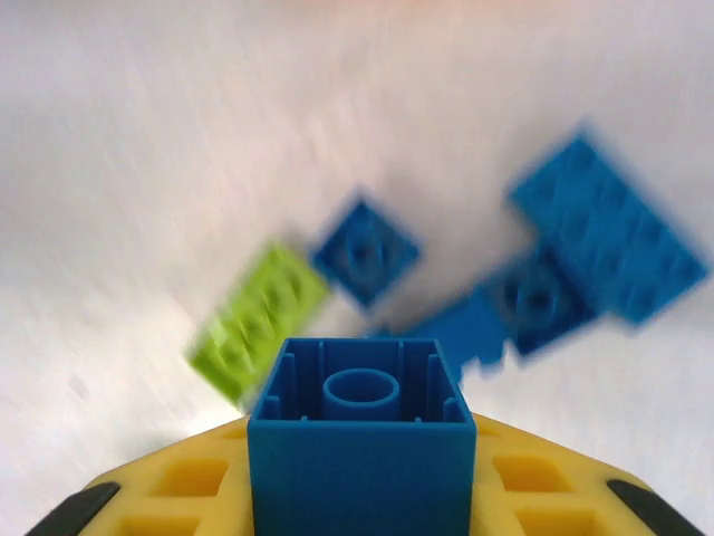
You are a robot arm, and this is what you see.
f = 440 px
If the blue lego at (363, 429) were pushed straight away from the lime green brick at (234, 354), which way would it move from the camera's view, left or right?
right

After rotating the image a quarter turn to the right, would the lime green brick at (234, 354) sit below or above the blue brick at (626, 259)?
above

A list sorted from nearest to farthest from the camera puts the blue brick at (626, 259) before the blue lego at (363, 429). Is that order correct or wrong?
wrong

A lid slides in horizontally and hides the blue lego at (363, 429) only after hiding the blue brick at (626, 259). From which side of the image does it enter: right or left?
right

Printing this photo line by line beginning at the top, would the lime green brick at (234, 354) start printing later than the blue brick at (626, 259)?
yes

